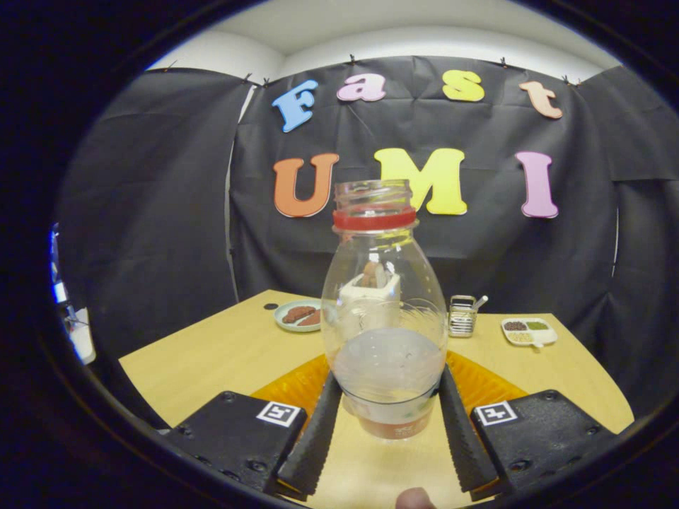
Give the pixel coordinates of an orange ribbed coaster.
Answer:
(488, 385)

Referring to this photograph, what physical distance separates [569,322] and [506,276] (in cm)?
40.2

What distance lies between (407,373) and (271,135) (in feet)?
4.416

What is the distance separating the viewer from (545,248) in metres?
0.579

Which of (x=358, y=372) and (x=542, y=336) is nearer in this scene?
(x=358, y=372)

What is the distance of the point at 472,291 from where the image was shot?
2.326 feet

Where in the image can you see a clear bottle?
(385,311)

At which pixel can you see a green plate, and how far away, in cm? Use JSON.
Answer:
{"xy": [298, 315], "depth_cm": 69.8}

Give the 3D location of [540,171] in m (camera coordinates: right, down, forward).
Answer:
(0.707, -0.373, 0.557)

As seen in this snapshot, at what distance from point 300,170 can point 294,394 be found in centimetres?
105.5

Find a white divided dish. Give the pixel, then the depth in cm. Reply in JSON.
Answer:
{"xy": [529, 331], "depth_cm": 42.9}

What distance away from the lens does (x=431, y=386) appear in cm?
8.7

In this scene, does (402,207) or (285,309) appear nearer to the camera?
(402,207)

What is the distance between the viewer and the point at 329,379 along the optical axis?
105 mm

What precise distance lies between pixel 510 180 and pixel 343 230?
83.8cm

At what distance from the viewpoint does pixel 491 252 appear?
66.6 centimetres

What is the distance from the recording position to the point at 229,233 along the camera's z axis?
117.3 cm

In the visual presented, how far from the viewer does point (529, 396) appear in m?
0.049

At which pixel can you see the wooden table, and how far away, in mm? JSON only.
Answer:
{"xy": [212, 353], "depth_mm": 497}

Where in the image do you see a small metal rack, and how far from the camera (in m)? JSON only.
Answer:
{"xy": [462, 315], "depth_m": 0.518}

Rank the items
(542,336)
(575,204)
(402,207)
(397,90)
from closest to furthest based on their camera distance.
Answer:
1. (402,207)
2. (542,336)
3. (575,204)
4. (397,90)

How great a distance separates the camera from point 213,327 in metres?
0.668

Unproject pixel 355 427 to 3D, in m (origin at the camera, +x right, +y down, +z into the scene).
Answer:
(0.004, 0.298, 0.257)
